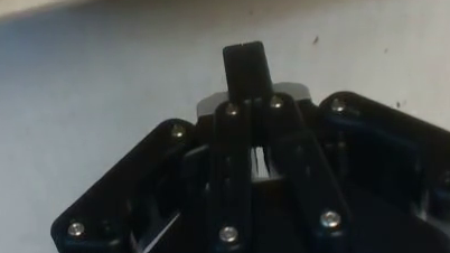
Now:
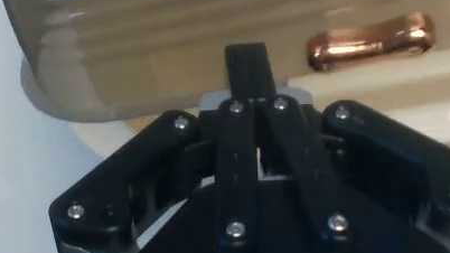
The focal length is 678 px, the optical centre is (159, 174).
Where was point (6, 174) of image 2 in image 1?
out of view
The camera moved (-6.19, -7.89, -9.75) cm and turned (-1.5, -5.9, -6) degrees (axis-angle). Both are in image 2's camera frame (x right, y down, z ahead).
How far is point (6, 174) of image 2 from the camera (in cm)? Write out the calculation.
In image 1: out of view, so can't triangulate
Estimated depth ≈ 57.0 cm
